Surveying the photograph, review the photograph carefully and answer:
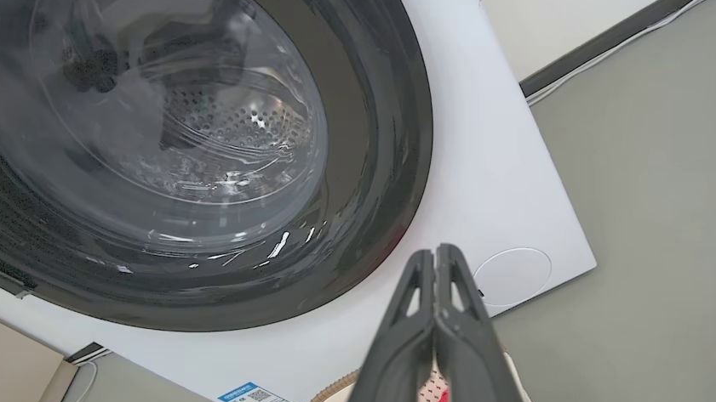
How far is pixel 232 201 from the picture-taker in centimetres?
48.4

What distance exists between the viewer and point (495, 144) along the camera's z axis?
0.40m

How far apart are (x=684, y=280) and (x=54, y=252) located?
2.278 feet

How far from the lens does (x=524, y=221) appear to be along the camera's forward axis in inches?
18.30

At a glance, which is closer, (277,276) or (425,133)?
(425,133)

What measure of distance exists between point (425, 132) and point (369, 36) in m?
0.09

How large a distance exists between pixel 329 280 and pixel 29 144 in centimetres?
30.9

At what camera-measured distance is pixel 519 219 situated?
46.3cm

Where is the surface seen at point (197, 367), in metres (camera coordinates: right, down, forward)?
(-0.215, 0.229, 0.621)

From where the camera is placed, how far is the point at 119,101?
0.42m

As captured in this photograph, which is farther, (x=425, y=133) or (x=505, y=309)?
(x=505, y=309)

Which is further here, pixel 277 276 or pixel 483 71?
pixel 277 276

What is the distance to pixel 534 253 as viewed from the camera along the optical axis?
49.8cm

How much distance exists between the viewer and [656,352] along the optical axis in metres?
0.42

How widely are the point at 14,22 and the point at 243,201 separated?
0.24 m

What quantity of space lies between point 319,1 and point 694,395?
512 millimetres

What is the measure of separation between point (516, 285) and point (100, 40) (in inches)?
20.33

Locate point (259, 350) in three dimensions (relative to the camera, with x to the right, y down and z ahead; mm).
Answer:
(-130, 203, 600)

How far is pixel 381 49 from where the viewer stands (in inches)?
12.51

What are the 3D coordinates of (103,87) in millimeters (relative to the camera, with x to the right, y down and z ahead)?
(-228, -104, 414)

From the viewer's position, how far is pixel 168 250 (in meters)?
0.50
